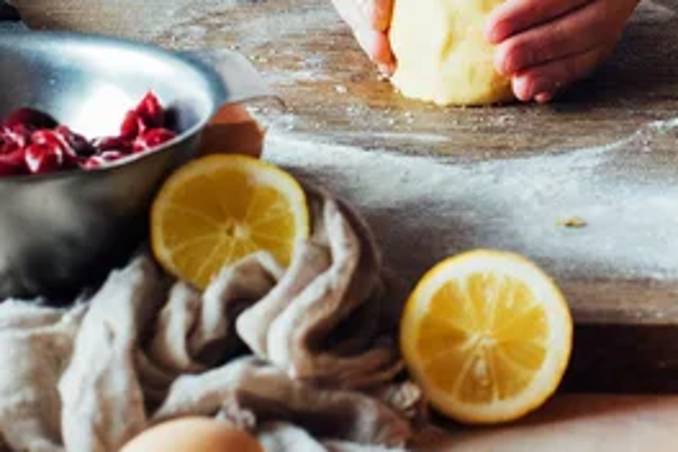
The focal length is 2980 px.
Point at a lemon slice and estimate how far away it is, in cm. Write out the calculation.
Position in the image: (486, 337)
Opposite edges: (471, 252), (504, 422)
Size in the image = √((504 - 471)² + (422 - 252)²) = 173 px
Physical size ≈ 6.0 cm
Distance from the camera = focal length · physical size / size in the image = 2980 · 6.0 / 173 = 103.4 cm
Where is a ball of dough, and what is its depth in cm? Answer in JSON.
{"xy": [455, 21], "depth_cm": 128.2}
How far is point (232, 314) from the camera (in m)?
1.034
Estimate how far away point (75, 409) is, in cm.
98.7
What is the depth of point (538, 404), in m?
1.034
